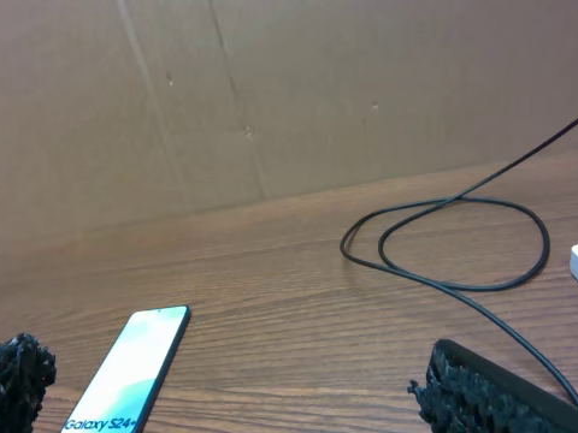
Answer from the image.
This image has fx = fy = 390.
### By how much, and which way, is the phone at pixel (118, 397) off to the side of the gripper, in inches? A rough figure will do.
left: 4 inches

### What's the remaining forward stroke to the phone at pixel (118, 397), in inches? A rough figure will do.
7 inches

